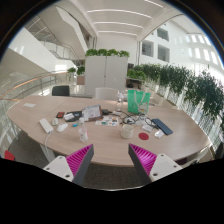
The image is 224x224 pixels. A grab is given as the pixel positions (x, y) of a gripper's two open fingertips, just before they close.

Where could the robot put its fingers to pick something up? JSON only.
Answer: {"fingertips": [[77, 124], [86, 123]]}

